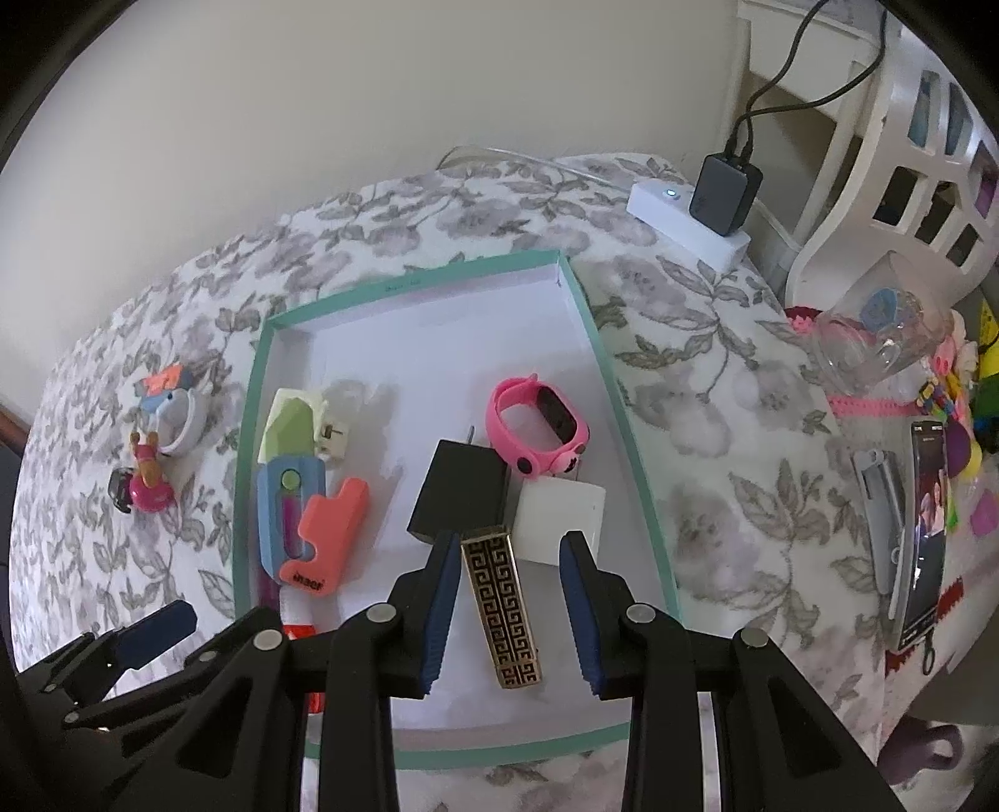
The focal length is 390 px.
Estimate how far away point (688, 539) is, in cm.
19.1
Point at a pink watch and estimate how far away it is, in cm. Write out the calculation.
Position in the image: (536, 393)
Edge pixels: (495, 388), (573, 467)
Apparent size = sqrt((573 - 495)^2 + (467 - 388)^2) = 111 px
True size ≈ 5.8 cm
Depth = focal length * true size / apparent size = 390 * 5.8 / 111 = 20.4 cm
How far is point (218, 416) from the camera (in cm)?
25.1
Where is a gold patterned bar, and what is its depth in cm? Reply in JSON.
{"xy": [487, 553], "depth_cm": 15.2}
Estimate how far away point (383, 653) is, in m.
0.068
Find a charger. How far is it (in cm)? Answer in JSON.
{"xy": [726, 190], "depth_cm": 21.7}
